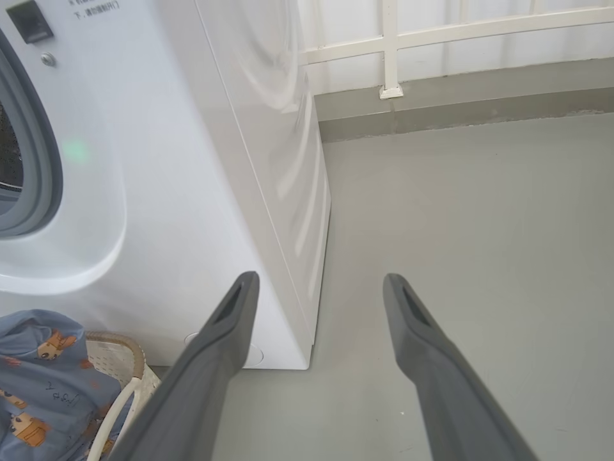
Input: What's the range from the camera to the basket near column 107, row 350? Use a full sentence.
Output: From the lens, the basket near column 107, row 350 is about 16.2 inches away.
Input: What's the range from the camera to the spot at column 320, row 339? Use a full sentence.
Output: From the lens, the spot at column 320, row 339 is about 18.9 inches away.
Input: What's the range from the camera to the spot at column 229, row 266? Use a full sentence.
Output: From the lens, the spot at column 229, row 266 is about 11.3 inches away.
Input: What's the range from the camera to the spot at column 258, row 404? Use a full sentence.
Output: From the lens, the spot at column 258, row 404 is about 16.9 inches away.
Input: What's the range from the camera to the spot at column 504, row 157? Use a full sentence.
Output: From the lens, the spot at column 504, row 157 is about 29.1 inches away.
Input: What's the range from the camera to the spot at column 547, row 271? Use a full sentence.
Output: From the lens, the spot at column 547, row 271 is about 19.2 inches away.
